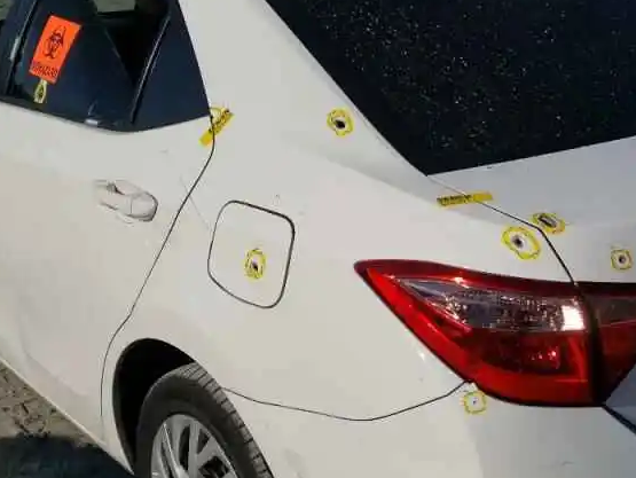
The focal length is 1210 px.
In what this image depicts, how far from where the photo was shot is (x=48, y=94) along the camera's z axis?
339cm

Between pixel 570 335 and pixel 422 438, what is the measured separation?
330 millimetres

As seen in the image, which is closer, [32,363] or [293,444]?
[293,444]

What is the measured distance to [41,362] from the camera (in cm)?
343

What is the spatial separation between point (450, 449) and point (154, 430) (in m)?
1.00

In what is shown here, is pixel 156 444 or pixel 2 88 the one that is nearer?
pixel 156 444

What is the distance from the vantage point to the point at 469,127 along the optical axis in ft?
8.47

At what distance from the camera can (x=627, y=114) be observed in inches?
107

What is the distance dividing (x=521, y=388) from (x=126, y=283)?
112 centimetres

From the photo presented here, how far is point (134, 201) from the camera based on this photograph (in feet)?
9.38

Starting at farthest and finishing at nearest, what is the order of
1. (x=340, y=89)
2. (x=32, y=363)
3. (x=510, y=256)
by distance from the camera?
1. (x=32, y=363)
2. (x=340, y=89)
3. (x=510, y=256)

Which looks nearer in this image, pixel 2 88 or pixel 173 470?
pixel 173 470

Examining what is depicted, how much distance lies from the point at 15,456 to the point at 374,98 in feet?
6.23

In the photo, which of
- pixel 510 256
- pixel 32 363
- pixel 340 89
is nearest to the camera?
pixel 510 256

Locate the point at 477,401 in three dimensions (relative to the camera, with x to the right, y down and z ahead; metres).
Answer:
(0.28, 0.29, 2.13)

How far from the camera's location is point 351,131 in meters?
2.54

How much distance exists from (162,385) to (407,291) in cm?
85

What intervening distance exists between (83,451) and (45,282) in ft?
2.62

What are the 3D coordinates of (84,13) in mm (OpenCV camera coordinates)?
(-644, -625, 3431)

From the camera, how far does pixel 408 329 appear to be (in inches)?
86.4

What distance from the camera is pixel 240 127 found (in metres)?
2.69

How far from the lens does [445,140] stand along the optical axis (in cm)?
252

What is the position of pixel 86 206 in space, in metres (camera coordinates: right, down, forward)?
(-0.57, -0.08, 3.03)
